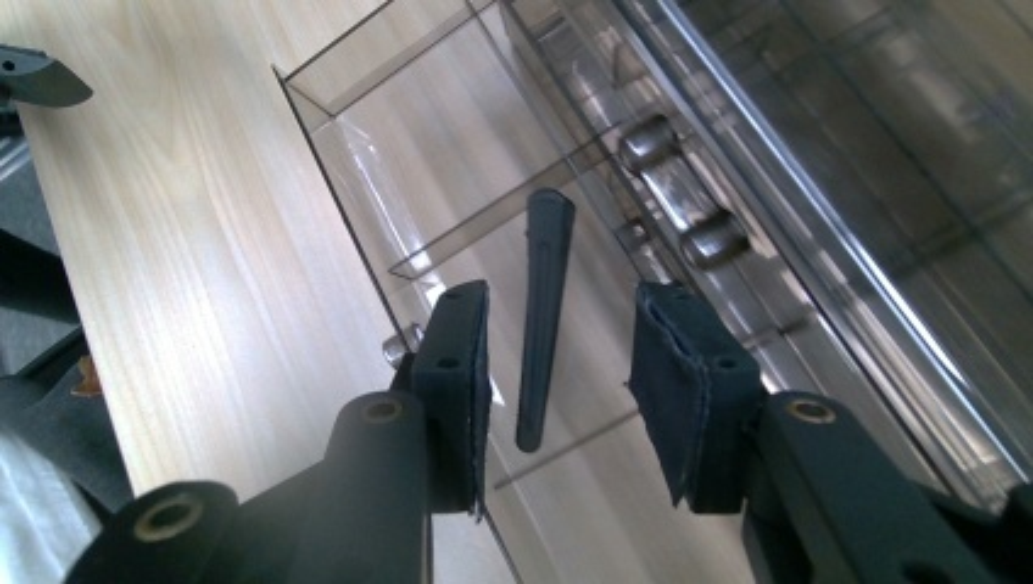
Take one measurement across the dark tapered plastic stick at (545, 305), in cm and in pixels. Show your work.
Real size: about 7.8 cm
Endpoints: (538, 449), (551, 189)
Size in the image = sqrt((551 - 538)^2 + (449 - 189)^2) = 260 px
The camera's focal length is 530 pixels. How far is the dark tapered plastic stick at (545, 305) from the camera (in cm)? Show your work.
Depth = focal length * real size / size in the image = 530 * 7.8 / 260 = 15.9 cm
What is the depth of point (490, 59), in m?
0.223
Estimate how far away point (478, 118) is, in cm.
22.0
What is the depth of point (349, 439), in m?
0.066
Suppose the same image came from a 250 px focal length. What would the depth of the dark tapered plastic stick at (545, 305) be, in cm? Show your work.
Depth = focal length * real size / size in the image = 250 * 7.8 / 260 = 7.5 cm
